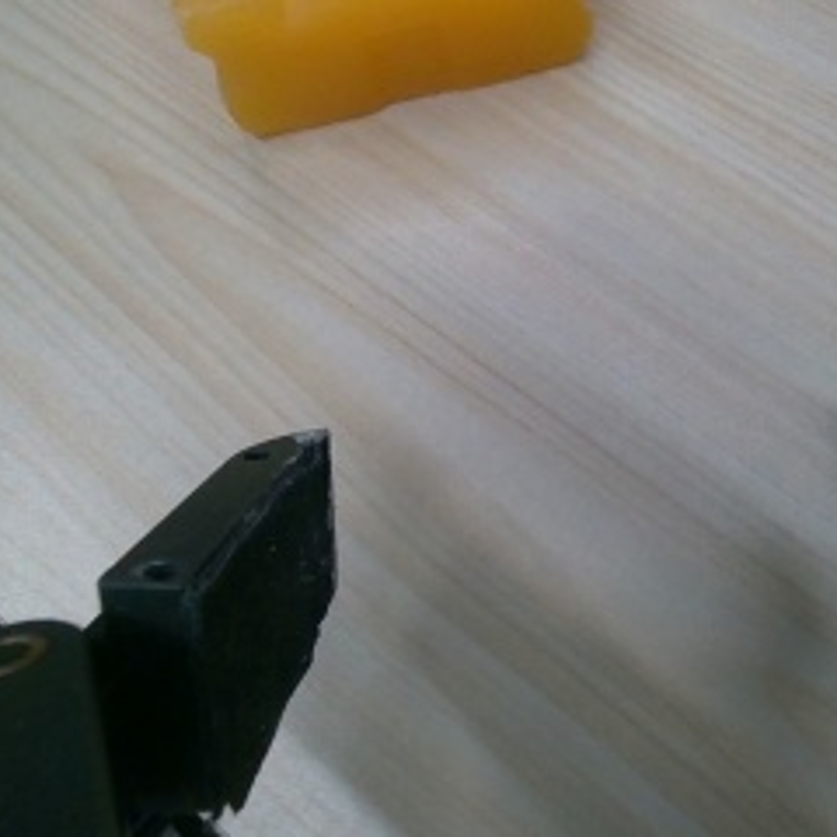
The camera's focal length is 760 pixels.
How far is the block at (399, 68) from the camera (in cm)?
14.4
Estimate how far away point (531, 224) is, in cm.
14.4
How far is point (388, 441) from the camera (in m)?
0.134
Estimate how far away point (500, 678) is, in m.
0.123
